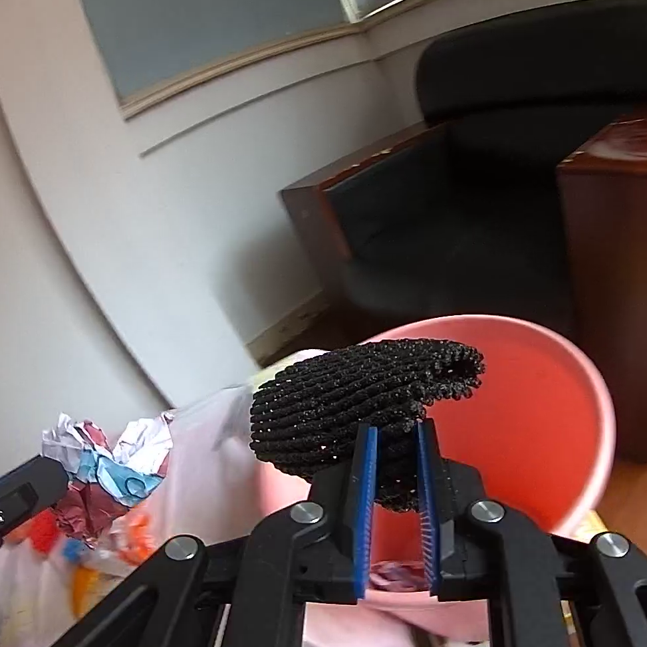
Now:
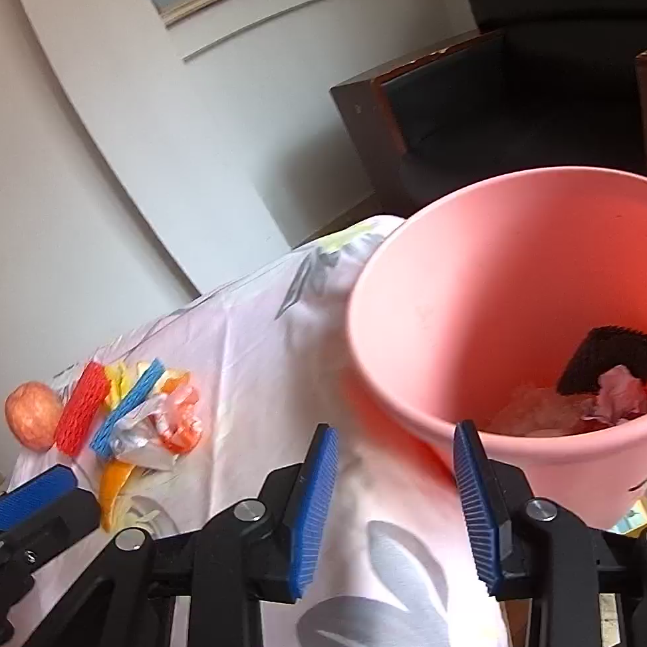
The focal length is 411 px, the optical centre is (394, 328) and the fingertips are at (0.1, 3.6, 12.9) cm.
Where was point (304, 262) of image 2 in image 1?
[236, 399]
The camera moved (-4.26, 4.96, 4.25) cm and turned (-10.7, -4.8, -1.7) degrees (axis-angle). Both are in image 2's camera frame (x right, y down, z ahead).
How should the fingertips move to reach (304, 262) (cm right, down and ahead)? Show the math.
Match in image 1: (236, 399)
Lens distortion: too large to triangulate
Depth by eye: about 34.3 cm
Right of the camera: about -7.7 cm
Down from the camera: about -5.7 cm
Offset = (right, down, depth) - fingertips = (-7.7, -5.7, 34.3) - (0.1, 3.6, 12.9) = (-7.8, -9.3, 21.4) cm
Is that point where the fingertips would close? no
